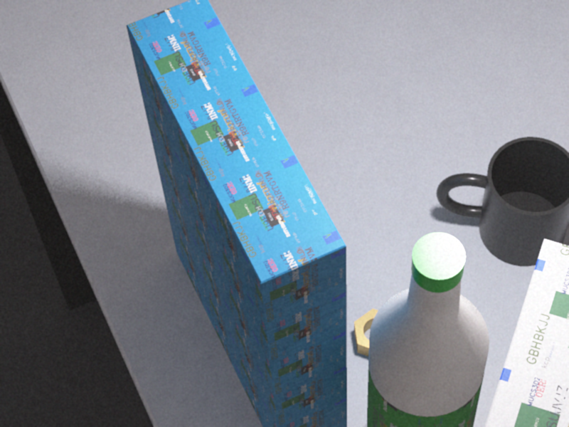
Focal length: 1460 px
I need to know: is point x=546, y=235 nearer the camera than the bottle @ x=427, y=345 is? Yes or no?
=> no
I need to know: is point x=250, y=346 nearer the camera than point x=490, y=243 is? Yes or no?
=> yes
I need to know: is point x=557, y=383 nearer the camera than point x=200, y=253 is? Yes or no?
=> yes
